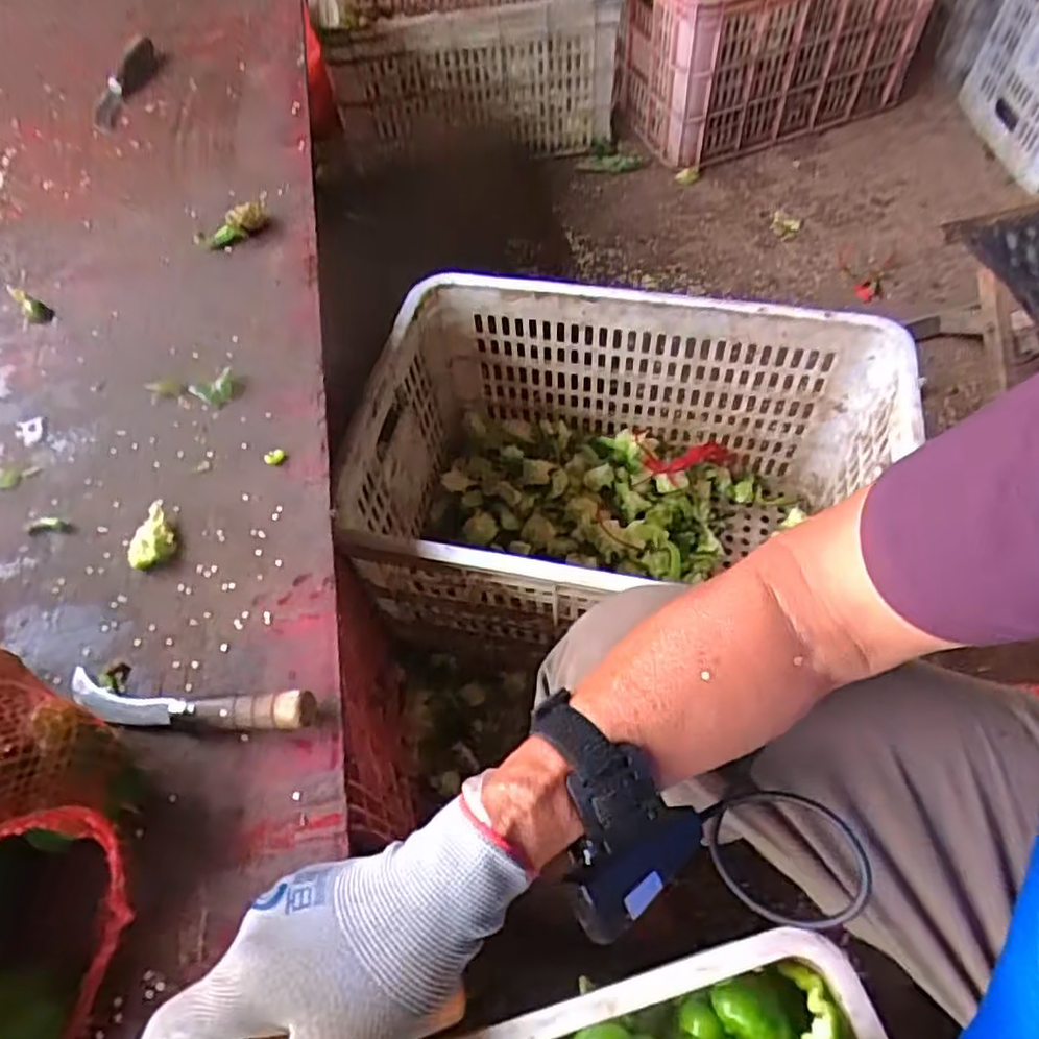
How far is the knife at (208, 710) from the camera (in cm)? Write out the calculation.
Edge pixels: (72, 693), (313, 718)
True size across the view ≈ 16.4 cm
Size in pixels = √((313 − 72)² + (718 − 693)²) = 242 px
Focal length ≈ 730 px
Depth = focal length × true size / size in pixels = 730 × 16.4 / 242 = 49.5 cm
